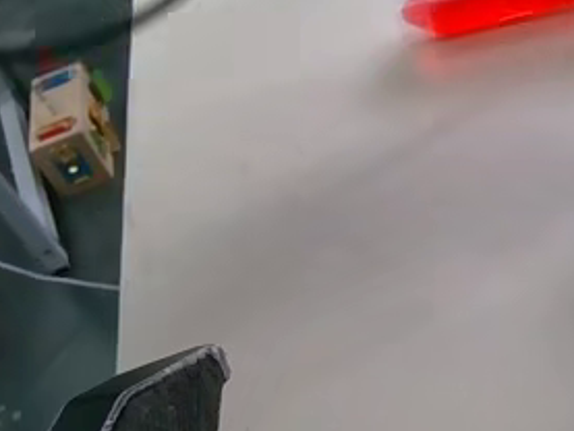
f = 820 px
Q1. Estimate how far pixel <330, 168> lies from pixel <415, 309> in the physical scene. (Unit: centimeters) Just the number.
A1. 9.3

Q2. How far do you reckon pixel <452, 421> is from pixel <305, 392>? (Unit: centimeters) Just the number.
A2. 5.1

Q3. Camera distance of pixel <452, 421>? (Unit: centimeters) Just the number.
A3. 23.9

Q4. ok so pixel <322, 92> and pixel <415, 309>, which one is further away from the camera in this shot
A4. pixel <322, 92>

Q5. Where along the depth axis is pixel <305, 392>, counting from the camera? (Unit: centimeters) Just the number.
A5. 26.5

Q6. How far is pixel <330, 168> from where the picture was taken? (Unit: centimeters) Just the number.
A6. 35.2

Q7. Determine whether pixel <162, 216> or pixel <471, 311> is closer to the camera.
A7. pixel <471, 311>

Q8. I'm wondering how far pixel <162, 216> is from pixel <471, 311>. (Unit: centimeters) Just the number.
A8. 15.1

